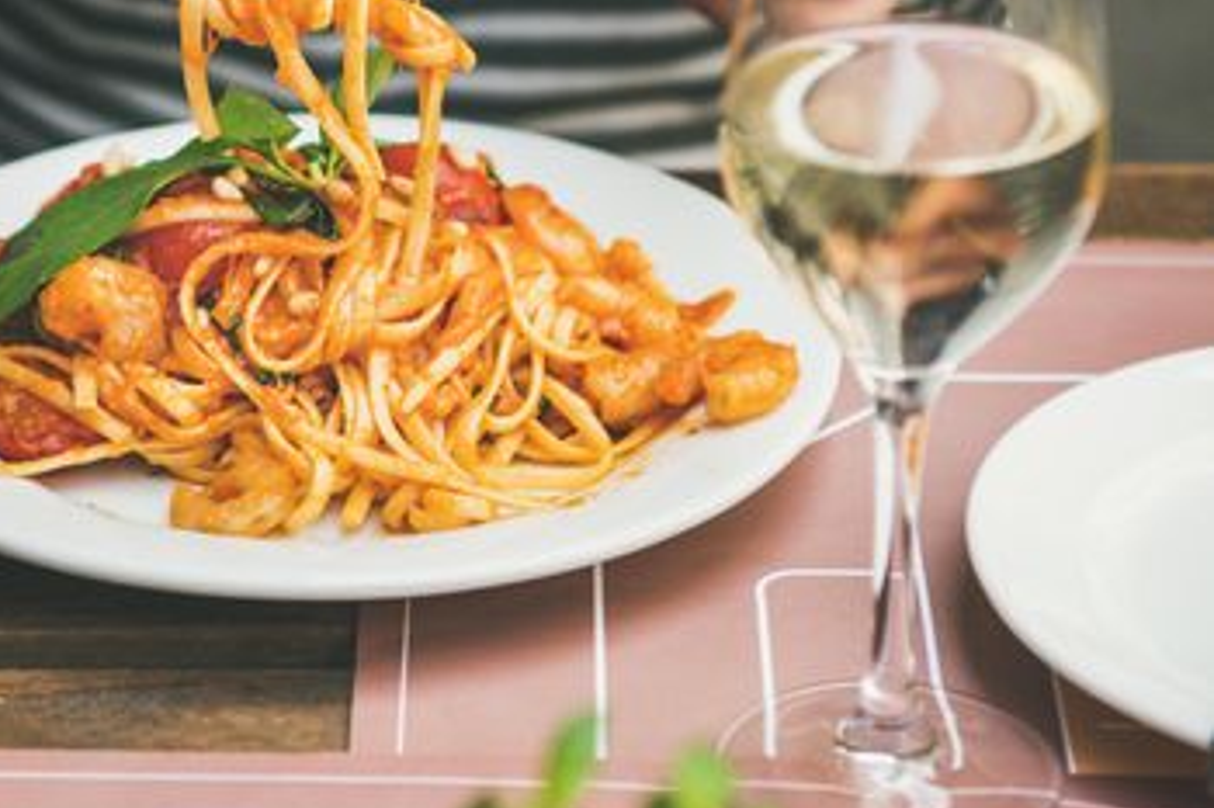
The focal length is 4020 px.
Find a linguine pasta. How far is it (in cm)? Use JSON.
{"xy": [348, 286], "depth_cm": 101.5}
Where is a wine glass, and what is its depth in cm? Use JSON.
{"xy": [910, 227], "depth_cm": 79.9}
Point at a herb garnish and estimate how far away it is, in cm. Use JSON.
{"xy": [133, 192], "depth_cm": 100.2}
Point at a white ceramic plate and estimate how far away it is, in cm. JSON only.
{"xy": [123, 504], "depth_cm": 97.7}
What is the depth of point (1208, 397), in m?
0.975
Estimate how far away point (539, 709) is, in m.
0.888
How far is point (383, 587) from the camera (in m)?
0.897
